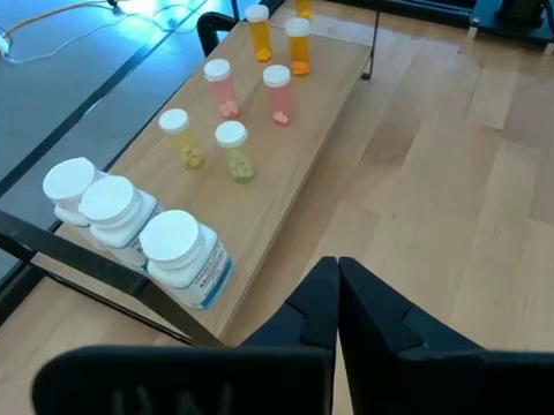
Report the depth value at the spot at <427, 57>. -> approx. 0.551 m
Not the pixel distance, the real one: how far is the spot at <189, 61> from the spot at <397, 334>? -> approx. 1.837 m
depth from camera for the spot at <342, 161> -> approx. 0.447 m
